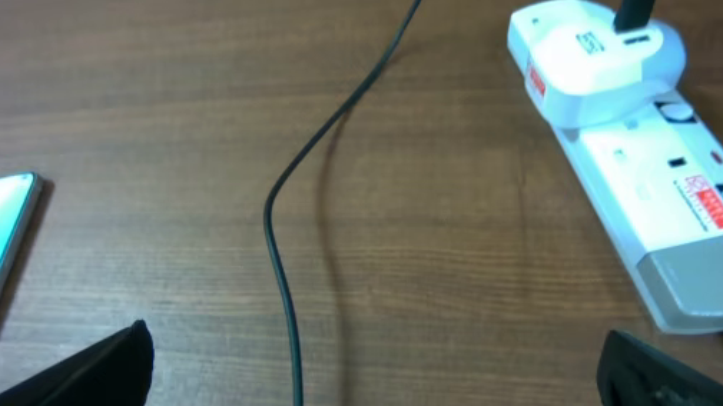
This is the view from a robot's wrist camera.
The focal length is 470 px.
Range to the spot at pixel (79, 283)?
10.1 inches
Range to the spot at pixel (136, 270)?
10.0 inches
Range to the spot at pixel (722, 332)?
7.5 inches
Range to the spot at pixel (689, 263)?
7.3 inches
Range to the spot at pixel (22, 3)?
16.9 inches
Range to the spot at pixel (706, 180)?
7.9 inches
